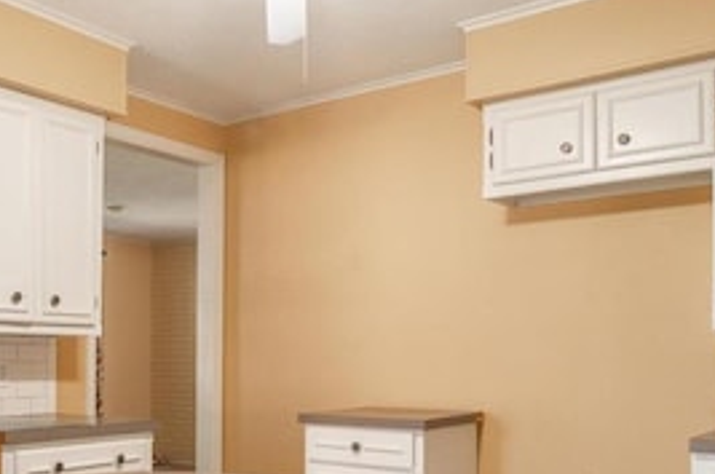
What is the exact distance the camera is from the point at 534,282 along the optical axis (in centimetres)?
392

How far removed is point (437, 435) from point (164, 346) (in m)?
5.42

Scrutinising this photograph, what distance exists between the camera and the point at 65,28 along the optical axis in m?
3.48

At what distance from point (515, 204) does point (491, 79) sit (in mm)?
593

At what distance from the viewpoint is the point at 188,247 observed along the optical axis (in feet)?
28.1

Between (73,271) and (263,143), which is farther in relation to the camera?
(263,143)

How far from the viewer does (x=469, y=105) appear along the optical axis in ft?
13.1

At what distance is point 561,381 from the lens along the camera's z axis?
12.5 ft

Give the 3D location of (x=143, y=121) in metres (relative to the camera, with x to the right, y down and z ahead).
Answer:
(-1.08, -0.58, 4.37)

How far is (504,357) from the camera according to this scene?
155 inches

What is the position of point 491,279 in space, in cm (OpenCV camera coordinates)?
(57, 21, 402)

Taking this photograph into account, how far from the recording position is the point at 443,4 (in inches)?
140

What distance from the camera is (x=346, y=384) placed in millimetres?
4326

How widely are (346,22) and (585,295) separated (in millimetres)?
1475

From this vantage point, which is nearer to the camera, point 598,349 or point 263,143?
point 598,349

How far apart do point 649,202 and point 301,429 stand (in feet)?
6.27

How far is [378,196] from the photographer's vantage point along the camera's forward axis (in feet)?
14.3

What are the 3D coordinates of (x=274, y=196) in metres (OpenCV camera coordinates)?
(-0.46, -0.20, 4.70)

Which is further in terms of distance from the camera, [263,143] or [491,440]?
[263,143]

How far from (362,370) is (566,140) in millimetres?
1445

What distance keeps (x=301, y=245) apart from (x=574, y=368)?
151 centimetres
